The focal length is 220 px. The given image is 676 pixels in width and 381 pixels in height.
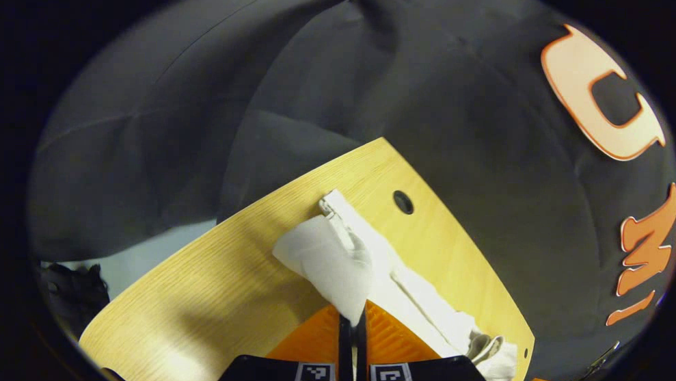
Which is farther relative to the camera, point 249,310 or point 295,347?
point 249,310

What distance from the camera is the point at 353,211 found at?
296mm

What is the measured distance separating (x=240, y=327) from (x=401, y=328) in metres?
0.154

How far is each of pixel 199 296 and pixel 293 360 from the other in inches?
5.66

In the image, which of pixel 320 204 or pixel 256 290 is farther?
pixel 320 204

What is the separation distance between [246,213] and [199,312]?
13.4cm

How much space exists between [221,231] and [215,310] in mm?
94

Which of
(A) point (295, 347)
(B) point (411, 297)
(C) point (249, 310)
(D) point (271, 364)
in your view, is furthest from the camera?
(B) point (411, 297)

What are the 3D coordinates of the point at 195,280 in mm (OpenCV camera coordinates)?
(-138, 90, 159)

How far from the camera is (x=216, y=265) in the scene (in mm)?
180

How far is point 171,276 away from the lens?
0.146 m

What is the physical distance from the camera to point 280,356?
0.067 meters

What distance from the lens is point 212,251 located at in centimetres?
18.6

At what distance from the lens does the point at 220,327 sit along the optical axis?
14.2cm

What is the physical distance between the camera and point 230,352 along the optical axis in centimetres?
12.9

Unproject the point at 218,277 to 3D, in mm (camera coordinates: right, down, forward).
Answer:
(-119, 91, 174)

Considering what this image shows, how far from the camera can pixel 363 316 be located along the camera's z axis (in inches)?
4.29

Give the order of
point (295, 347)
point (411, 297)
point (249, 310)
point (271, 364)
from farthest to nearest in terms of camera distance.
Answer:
point (411, 297) → point (249, 310) → point (295, 347) → point (271, 364)

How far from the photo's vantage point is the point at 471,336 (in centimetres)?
25.9

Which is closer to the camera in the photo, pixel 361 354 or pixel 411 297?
pixel 361 354

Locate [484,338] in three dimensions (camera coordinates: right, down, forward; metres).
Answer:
(0.269, 0.300, 0.242)

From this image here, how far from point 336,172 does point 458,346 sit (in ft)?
1.325

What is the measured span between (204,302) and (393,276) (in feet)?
0.778
